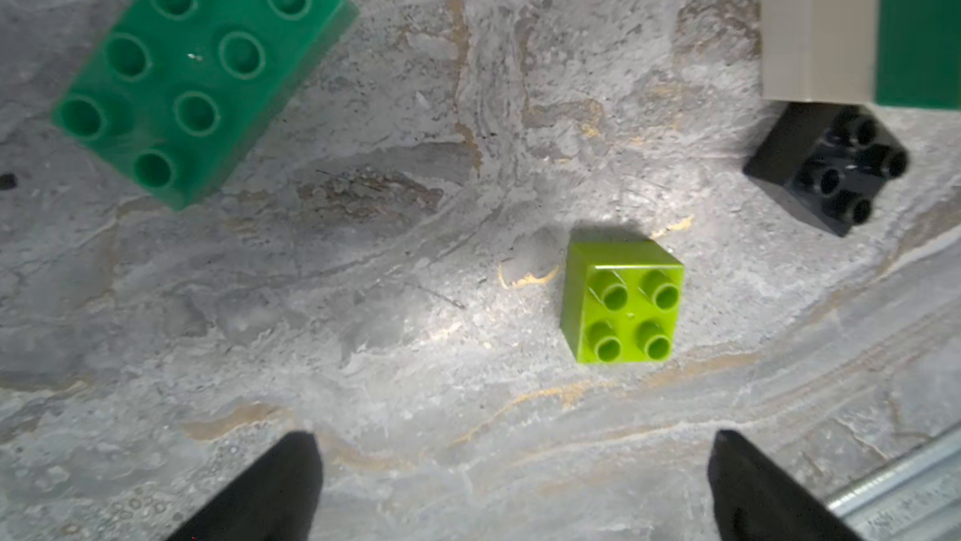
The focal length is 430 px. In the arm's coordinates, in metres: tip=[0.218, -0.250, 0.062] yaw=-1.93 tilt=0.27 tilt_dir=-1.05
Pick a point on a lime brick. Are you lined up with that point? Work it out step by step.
Lime brick: pixel (205, 58)
Spot straight below the gripper: (488, 330)
Gap right in the image ≈ -0.064 m
Gap up in the image ≈ 0.080 m
Image right, in the arm's axes = (cos(yaw), sin(yaw)) = (cos(-1.93), sin(-1.93)) = (-0.352, -0.936)
Image up, in the arm's axes = (-sin(yaw), cos(yaw)) = (0.936, -0.352)
Move = gap right × image right + gap up × image up = -0.064 × (-0.352, -0.936) + 0.080 × (0.936, -0.352) = (0.097, 0.032) m
Target = tip + move = (0.218, -0.250) + (0.097, 0.032) = (0.315, -0.218) m
Distance to move = √(0.097² + 0.032²) = 0.102 m
Lined up (within 0.02 m)? 0.102 ≥ 0.02, so no
